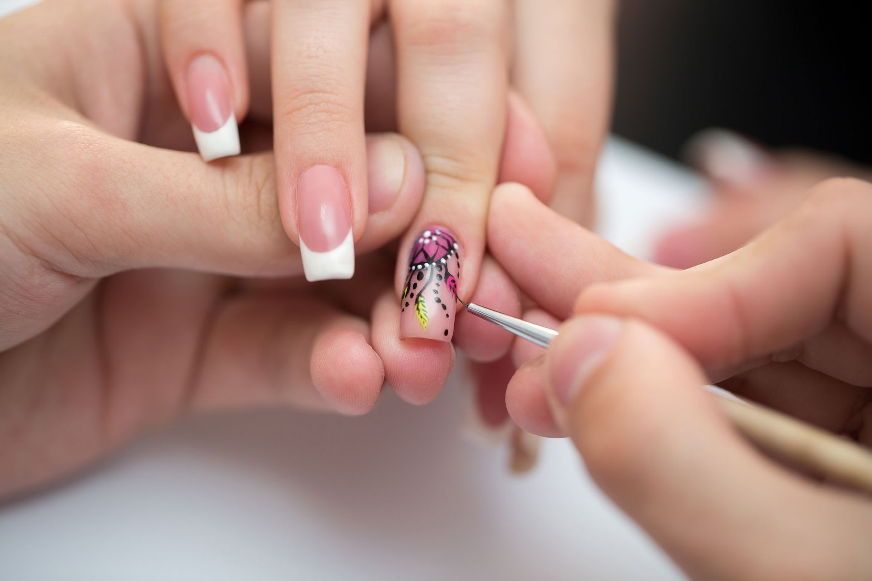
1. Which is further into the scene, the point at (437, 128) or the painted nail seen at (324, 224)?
the point at (437, 128)
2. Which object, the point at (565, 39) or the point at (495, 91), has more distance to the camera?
the point at (565, 39)
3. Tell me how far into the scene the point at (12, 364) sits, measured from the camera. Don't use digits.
seven inches
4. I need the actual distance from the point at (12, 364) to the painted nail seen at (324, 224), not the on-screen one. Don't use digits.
three inches
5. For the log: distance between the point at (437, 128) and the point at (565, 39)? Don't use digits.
two inches
